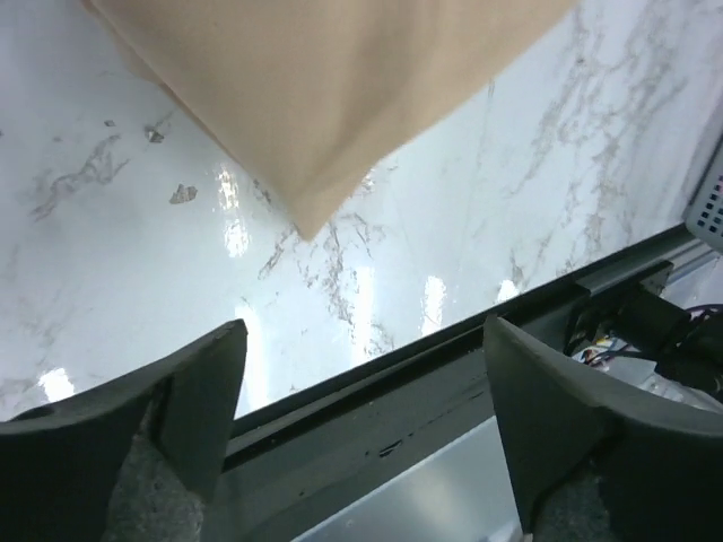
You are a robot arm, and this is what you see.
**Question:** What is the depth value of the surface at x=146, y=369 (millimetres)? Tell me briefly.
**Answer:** Roughly 99 millimeters.

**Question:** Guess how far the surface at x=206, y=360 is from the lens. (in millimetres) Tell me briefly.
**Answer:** Estimated at 111 millimeters.

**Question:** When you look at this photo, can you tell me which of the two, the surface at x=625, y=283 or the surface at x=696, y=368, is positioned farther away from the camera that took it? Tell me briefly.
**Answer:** The surface at x=625, y=283 is deeper.

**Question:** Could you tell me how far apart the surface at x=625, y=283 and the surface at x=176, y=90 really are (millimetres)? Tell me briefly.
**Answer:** Best guess: 481 millimeters.

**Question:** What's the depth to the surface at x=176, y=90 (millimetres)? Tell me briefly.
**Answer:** It's roughly 155 millimeters from the lens.

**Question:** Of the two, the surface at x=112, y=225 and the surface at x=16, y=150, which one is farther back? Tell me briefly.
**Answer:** The surface at x=112, y=225 is further.

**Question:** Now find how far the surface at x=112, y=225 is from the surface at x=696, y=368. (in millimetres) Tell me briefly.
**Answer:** Estimated: 489 millimeters.

